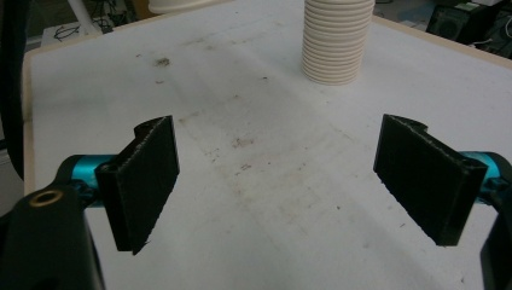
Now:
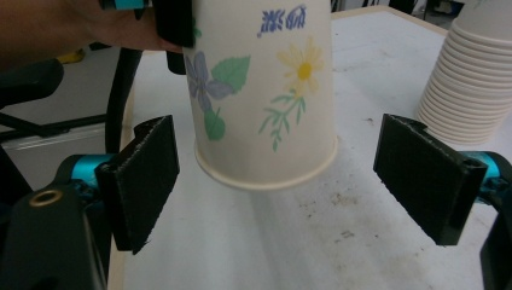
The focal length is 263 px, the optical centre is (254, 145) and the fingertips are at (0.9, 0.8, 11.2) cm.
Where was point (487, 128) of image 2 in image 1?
[352, 67]
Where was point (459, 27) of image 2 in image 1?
out of view
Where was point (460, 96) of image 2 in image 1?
[325, 44]
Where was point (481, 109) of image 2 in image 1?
[342, 52]
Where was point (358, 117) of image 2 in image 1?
[254, 78]
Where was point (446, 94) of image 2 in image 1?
[316, 45]
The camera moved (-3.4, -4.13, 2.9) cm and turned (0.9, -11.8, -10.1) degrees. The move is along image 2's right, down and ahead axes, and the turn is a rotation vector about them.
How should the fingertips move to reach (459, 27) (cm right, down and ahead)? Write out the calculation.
In image 1: out of view, so can't triangulate
Depth by eye ≈ 21.6 cm
Right of the camera ≈ 17.0 cm
Down from the camera ≈ -9.8 cm
From the fingertips = (right, down, depth) − fingertips = (17.0, -9.8, 21.6) − (0.9, 0.8, 11.2) = (16.1, -10.6, 10.4) cm
Between the fingers? no
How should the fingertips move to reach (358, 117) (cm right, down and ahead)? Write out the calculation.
In image 1: (254, 78)
Lens distortion: small
Corrected for the turn = (254, 78) rotated by (-0.9, 11.8, 10.1) degrees = (320, 87)
Disparity in x = 320 − 358 = -38 px
Pixels from centre = 320 − 254 = 66 px
Depth = (focal length × move right − pixels from centre × move ahead) ÷ disparity = (263 × (-3.4) − 66 × 2.9) ÷ (-38) = (-894.2 − 191.4) ÷ (-38) = -1085.6 ÷ (-38) = 28.6 cm
Right of the camera = (x − centre x) × depth ÷ focal length = (358 − 254) × 28.6 ÷ 263 = 11.3 cm
Down from the camera = (y − centre y) × depth ÷ focal length = (117 − 145) × 28.6 ÷ 263 = -3.0 cm
From the fingertips = (right, down, depth) − fingertips = (11.3, -3.0, 28.6) − (0.9, 0.8, 11.2) = (10.4, -3.8, 17.4) cm
Between the fingers? no
